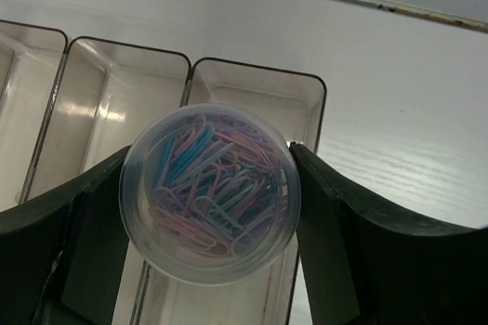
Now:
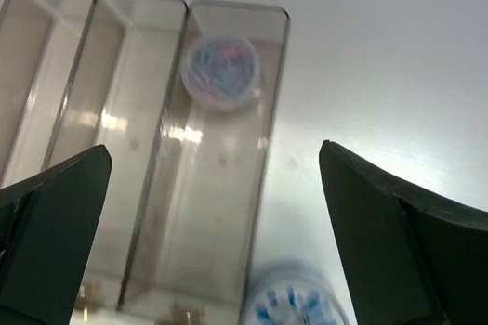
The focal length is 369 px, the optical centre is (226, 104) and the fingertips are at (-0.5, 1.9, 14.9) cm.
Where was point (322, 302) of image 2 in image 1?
out of view
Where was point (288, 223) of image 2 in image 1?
out of view
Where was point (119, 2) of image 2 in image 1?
[100, 46]
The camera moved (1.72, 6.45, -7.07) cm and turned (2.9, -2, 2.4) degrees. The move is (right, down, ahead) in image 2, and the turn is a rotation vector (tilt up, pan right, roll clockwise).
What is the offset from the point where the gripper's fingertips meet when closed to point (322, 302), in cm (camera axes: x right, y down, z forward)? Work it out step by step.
Same point in image 1: out of view, so can't triangulate
Depth by eye ≈ 21.1 cm
Right of the camera ≈ 5.5 cm
Down from the camera ≈ 11.5 cm
Offset = (right, down, depth) − fingertips = (5.5, 11.5, 21.1) − (-0.5, 1.9, 14.9) = (6.0, 9.6, 6.2) cm
Is that point where the fingertips would close? no
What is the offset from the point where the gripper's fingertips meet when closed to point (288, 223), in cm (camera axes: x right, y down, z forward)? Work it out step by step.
Same point in image 1: out of view, so can't triangulate
Depth by eye ≈ 28.8 cm
Right of the camera = (x − centre x) × depth ÷ focal length = (288 − 226) × 28.8 ÷ 369 = 4.8 cm
Down from the camera = (y − centre y) × depth ÷ focal length = (223 − 104) × 28.8 ÷ 369 = 9.3 cm
Offset = (right, down, depth) − fingertips = (4.8, 9.3, 28.8) − (-0.5, 1.9, 14.9) = (5.3, 7.4, 13.9) cm
Is that point where the fingertips would close? no
